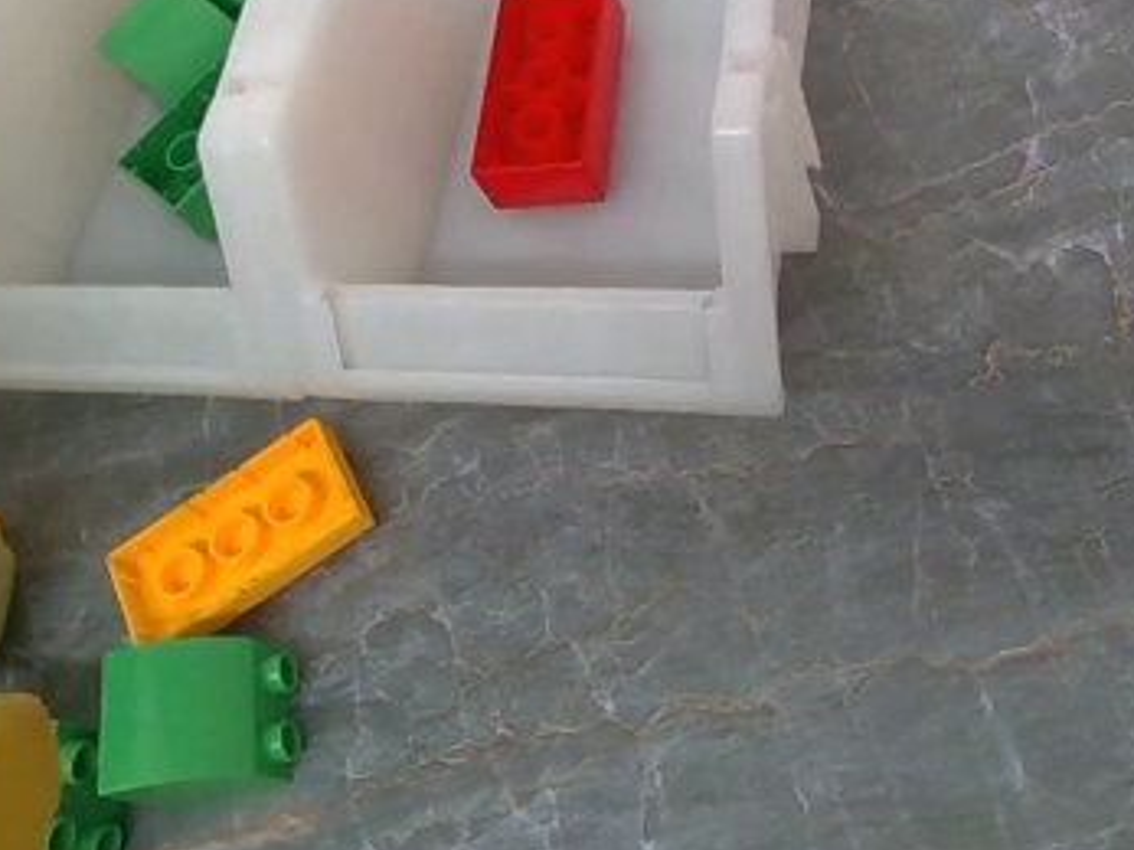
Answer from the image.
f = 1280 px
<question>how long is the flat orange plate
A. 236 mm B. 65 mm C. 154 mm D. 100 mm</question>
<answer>B</answer>
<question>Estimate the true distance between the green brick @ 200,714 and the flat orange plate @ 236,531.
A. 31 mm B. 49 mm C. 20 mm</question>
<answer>B</answer>
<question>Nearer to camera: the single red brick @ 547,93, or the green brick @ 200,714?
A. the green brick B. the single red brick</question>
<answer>A</answer>
